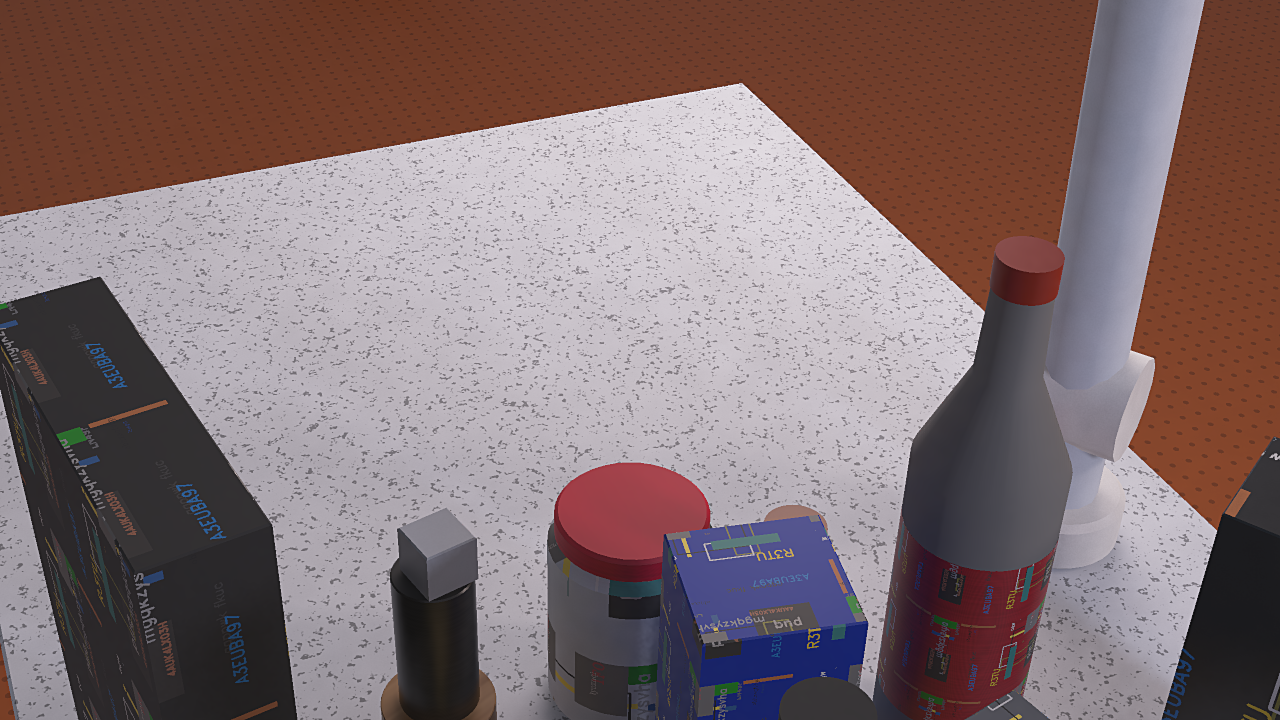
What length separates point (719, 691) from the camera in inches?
27.49

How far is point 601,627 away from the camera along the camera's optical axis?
863 mm

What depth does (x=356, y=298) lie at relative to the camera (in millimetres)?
1248

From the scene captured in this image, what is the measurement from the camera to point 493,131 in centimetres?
146.0

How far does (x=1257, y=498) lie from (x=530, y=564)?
1.410 feet

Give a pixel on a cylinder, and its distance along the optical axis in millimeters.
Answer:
(435, 650), 810 millimeters

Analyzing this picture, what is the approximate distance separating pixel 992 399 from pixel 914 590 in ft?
0.375

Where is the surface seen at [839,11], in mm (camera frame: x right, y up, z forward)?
(431, 752, 3707)

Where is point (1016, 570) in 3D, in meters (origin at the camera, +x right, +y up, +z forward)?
(0.176, -0.099, 0.805)

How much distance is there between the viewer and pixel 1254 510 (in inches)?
29.98

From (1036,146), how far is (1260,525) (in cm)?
256.9

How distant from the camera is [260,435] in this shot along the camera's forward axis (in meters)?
1.115

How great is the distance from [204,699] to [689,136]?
90.6 cm

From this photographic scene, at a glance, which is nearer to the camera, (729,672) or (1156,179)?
(729,672)

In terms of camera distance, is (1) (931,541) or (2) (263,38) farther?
(2) (263,38)

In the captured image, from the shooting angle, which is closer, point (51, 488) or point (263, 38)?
point (51, 488)

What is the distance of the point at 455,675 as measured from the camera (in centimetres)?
82.4

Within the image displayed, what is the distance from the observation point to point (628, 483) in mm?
888

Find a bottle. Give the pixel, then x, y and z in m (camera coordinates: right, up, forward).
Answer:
(980, 512), at (0.155, -0.070, 0.784)
